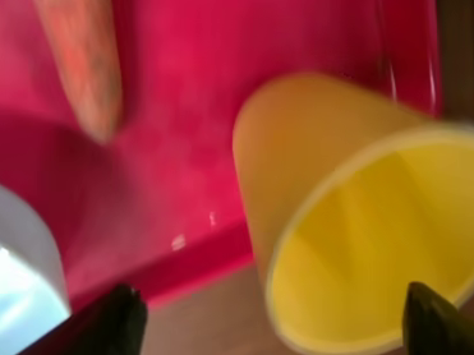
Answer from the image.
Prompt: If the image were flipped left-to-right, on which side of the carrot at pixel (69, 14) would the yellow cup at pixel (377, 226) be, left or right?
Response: left

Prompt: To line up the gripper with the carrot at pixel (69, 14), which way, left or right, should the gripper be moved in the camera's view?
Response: left

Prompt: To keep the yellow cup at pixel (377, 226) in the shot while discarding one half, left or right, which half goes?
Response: left

